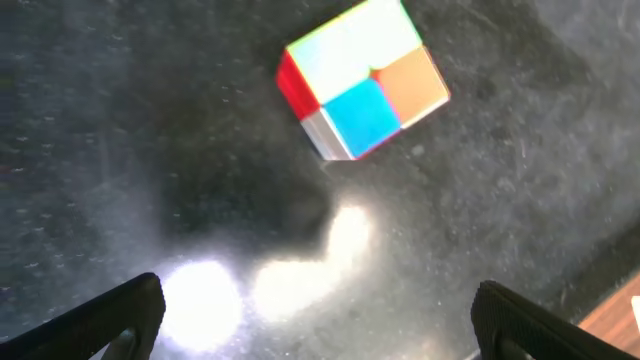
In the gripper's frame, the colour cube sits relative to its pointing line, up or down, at 4.9 centimeters up.
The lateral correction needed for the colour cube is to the right.
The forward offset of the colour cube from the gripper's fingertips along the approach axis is 5.6 centimeters.
